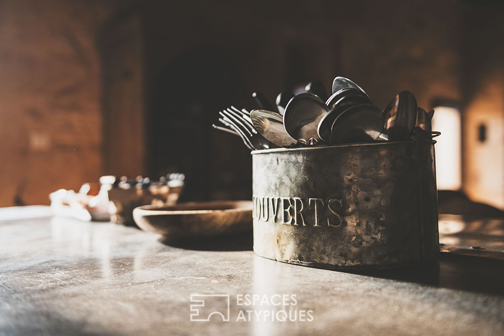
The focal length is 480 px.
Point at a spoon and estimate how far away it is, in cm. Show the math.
Position in the image: (304, 117)
Endpoints: (301, 142), (308, 93)
Size in the image = √((308 - 301)² + (142 - 93)²) = 49 px
True size ≈ 5.1 cm
Distance = focal length × true size / size in the image = 480 × 5.1 / 49 = 50.0 cm
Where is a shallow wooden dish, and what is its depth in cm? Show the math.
Position in the image: (195, 218)
Endpoints: (135, 219), (251, 217)
Size in the image = √((251 - 135)² + (219 - 217)²) = 116 px
True size ≈ 15.3 cm
Distance = focal length × true size / size in the image = 480 × 15.3 / 116 = 63.3 cm
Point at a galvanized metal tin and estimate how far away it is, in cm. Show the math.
Position in the image: (347, 205)
Endpoints: (253, 206), (436, 203)
Size in the image = √((436 - 253)² + (206 - 203)²) = 183 px
True size ≈ 18.5 cm
Distance = focal length × true size / size in the image = 480 × 18.5 / 183 = 48.5 cm
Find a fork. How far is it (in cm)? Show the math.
Position in the image: (244, 128)
Endpoints: (226, 109), (268, 148)
Size in the image = √((268 - 226)² + (148 - 109)²) = 57 px
True size ≈ 6.8 cm
Distance = focal length × true size / size in the image = 480 × 6.8 / 57 = 57.3 cm
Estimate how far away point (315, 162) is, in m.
0.49
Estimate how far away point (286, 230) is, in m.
0.51
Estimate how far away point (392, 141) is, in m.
0.48
